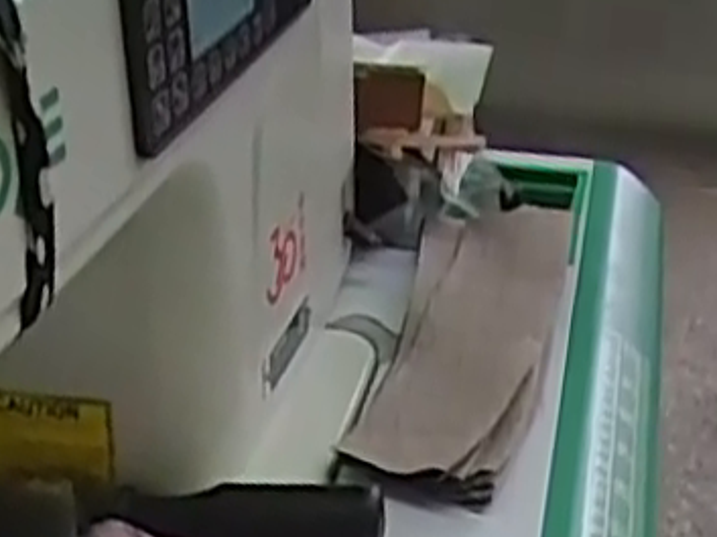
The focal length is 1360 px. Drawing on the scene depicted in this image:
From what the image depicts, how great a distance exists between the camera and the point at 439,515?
0.474 metres

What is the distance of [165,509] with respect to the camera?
44.7 centimetres

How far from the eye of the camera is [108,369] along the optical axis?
43.0 centimetres

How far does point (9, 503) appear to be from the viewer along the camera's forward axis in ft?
1.451

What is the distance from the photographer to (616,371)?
22.29 inches

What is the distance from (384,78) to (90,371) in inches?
9.74

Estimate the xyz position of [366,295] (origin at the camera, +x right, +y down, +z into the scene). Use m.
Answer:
(0.004, 0.012, 0.610)

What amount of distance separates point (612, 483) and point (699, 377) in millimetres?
1587

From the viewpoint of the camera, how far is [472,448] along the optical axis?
47.7cm

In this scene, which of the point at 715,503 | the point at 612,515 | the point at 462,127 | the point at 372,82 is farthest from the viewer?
the point at 715,503

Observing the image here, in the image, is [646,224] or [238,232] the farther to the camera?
[646,224]

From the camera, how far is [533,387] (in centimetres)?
52.2

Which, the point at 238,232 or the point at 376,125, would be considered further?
the point at 376,125

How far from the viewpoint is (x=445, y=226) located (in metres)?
0.641

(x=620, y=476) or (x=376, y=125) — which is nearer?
(x=620, y=476)

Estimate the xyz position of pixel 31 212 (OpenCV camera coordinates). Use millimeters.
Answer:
(-71, -12, 307)

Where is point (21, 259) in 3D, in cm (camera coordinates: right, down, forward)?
(-7.4, -0.2, 30.7)

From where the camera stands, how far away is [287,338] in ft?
1.733

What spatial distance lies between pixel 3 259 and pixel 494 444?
0.230 metres

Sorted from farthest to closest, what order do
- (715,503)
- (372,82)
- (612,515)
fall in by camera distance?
(715,503) → (372,82) → (612,515)

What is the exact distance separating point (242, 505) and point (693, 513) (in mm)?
1354

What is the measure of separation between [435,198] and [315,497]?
9.46 inches

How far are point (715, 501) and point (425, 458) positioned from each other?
1331 millimetres
